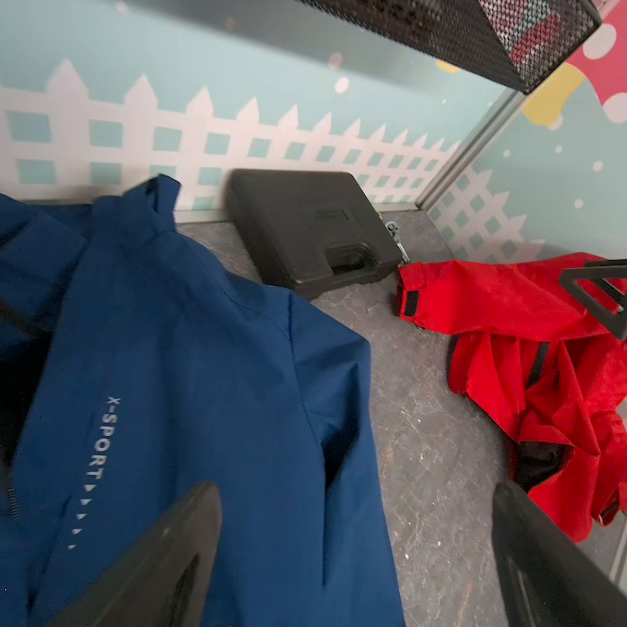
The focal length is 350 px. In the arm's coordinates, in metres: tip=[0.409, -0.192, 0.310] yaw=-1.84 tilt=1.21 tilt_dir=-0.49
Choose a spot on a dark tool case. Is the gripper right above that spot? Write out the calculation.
Dark tool case: pixel (318, 242)
Where the gripper would land: (202, 565)
Offset right in the picture ≈ 0.070 m
Offset up in the picture ≈ 0.353 m
Picture right, in the arm's axes = (cos(yaw), sin(yaw)) = (cos(-1.84), sin(-1.84)) = (-0.266, -0.964)
Picture up, in the arm's axes = (-sin(yaw), cos(yaw)) = (0.964, -0.266)
Move = offset right · picture right + offset up · picture up = 0.070 · (-0.266, -0.964) + 0.353 · (0.964, -0.266) = (0.322, -0.161) m
Goal = tip + move = (0.409, -0.192) + (0.322, -0.161) = (0.731, -0.353) m
Length of the move = √(0.322² + (-0.161)²) = 0.360 m
Lined up (within 0.02 m)? 0.360 ≥ 0.02, so no
